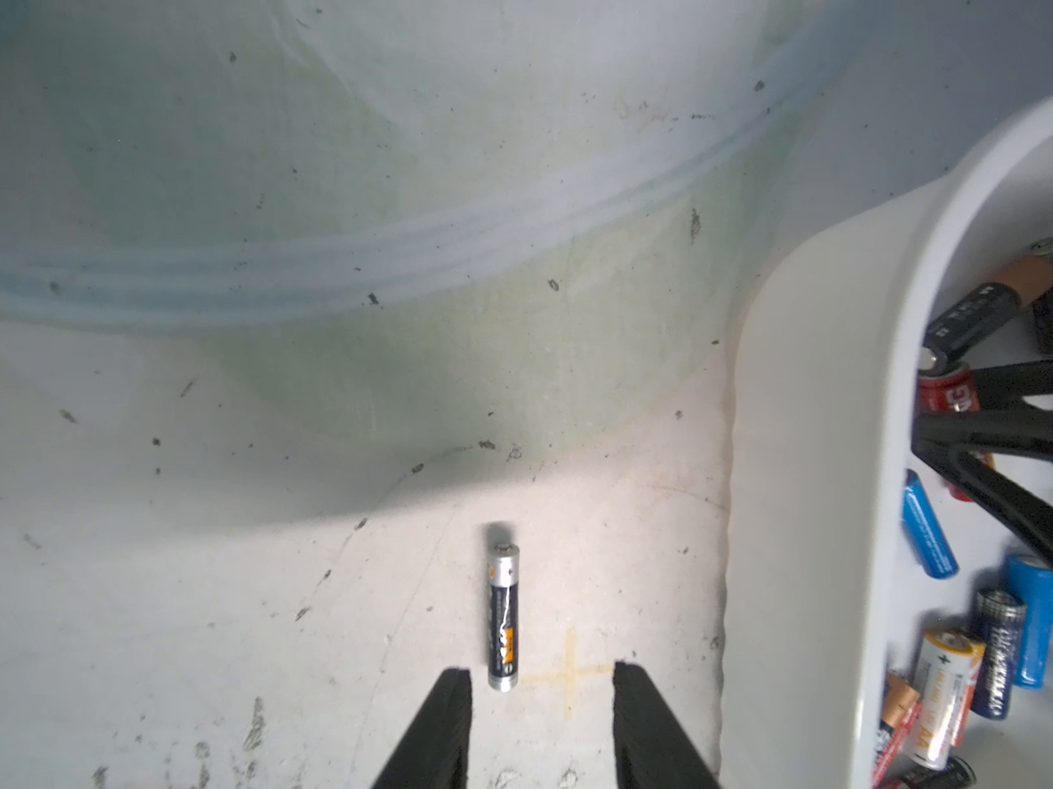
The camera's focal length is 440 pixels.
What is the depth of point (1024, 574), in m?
0.169
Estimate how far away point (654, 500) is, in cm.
14.5
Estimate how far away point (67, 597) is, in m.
0.118
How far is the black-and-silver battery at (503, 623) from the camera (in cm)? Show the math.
True span ≈ 4.4 cm
Endpoints: (503, 543), (503, 691)
Span in the image = 691 − 543 = 148 px
Distance from the camera = focal length × true span / span in the image = 440 × 4.4 / 148 = 13.1 cm
